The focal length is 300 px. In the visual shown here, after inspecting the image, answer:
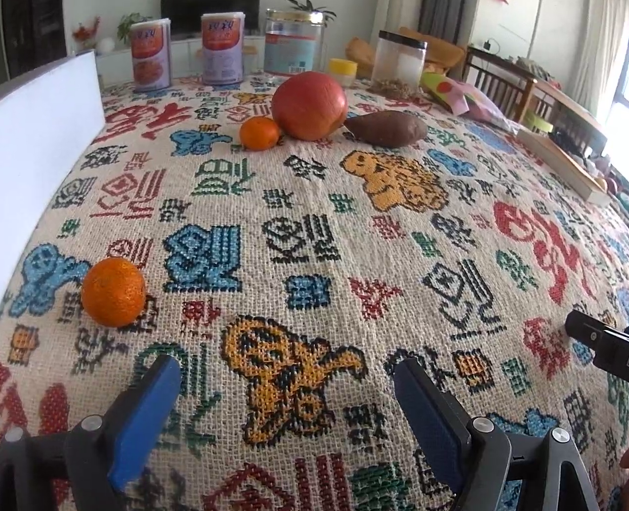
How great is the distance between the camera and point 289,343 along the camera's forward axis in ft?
0.422

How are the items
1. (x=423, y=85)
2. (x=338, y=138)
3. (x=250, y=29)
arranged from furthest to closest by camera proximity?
(x=250, y=29) > (x=423, y=85) > (x=338, y=138)

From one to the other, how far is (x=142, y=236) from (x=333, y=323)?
0.397 feet

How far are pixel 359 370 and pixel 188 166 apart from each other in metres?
0.195

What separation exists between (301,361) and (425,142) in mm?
301

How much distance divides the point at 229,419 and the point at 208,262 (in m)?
0.083

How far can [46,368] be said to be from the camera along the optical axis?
9.3 centimetres

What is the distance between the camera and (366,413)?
0.358ft

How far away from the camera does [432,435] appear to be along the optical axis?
0.076 meters

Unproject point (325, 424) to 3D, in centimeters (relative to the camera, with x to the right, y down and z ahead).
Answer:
(0.6, 6.5, 10.5)

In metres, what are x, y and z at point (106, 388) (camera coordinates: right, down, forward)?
(-0.086, 0.055, 0.096)

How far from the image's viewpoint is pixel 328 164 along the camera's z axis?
0.246m

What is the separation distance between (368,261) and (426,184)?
120 millimetres

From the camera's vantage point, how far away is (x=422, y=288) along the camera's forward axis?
0.162 meters

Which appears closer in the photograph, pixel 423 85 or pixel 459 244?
pixel 459 244

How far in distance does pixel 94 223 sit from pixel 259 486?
0.597 feet

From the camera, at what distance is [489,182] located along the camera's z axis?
273mm

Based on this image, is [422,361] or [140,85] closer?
[422,361]

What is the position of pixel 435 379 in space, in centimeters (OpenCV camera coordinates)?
(5.7, 5.5, 12.4)

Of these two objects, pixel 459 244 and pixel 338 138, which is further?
pixel 338 138

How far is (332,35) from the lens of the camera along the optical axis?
7.468ft

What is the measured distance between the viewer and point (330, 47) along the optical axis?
2348 mm

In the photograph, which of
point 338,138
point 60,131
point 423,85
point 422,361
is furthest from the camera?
point 423,85
